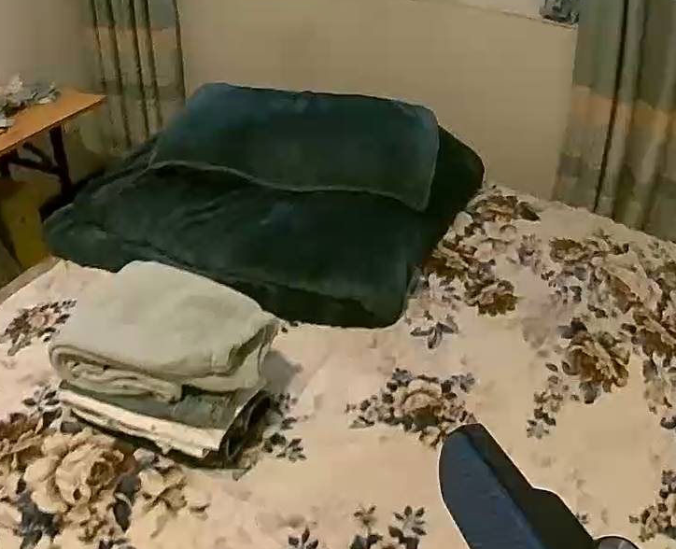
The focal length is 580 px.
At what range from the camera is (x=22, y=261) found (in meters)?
1.976

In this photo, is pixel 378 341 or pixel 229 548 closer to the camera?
pixel 229 548

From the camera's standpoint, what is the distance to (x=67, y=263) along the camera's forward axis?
1.410 metres

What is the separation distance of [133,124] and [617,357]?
216.2 centimetres

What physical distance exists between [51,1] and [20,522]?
216.5 cm

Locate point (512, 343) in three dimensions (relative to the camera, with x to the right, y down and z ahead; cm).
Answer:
(39.0, 14.9, 123.0)

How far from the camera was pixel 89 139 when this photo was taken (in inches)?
99.66

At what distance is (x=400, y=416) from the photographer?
1.058 m

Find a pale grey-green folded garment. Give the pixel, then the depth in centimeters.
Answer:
(162, 328), 90.4 centimeters

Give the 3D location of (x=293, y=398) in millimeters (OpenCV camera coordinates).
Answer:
(-80, 235, 1079)

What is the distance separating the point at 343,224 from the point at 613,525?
2.820 feet

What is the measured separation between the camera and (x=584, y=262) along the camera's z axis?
1.463 m

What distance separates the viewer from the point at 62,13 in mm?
2131

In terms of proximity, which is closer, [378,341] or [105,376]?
[105,376]

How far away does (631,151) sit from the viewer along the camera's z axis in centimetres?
167.4

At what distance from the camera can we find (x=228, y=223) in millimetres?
1330

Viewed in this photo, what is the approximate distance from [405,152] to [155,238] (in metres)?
0.650
